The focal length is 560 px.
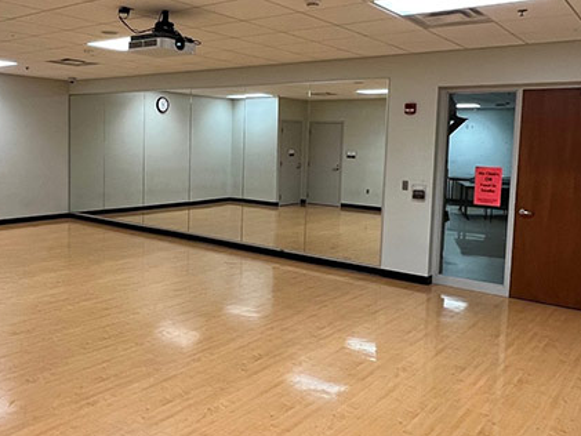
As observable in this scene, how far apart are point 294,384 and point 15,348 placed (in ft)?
7.02

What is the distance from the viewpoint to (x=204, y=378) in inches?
152

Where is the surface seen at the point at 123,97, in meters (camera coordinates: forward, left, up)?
(9.88, 3.08, 2.22)

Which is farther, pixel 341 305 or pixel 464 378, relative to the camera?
pixel 341 305

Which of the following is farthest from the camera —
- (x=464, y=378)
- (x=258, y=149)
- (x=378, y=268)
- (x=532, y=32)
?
(x=258, y=149)

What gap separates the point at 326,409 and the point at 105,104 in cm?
815

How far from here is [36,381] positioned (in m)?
3.65

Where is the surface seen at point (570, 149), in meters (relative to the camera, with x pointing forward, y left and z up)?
(5.94, -2.80, 0.72)

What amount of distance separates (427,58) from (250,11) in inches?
105

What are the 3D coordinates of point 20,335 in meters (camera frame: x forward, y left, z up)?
(4.43, 2.21, -0.94)

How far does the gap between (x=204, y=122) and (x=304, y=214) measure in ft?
7.89

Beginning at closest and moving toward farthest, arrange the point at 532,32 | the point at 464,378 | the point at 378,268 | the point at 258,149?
the point at 464,378, the point at 532,32, the point at 378,268, the point at 258,149

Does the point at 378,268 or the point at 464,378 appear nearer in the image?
the point at 464,378

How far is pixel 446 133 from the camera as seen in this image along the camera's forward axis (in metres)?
6.65

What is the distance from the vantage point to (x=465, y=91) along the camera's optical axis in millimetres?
6370

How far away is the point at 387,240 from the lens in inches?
275

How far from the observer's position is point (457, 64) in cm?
633

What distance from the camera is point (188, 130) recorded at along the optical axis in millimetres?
9880

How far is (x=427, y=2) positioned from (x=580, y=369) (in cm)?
304

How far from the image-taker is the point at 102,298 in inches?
220

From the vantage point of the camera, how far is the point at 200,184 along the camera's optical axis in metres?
10.1

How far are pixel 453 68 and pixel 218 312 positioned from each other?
371cm

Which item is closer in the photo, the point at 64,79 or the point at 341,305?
the point at 341,305
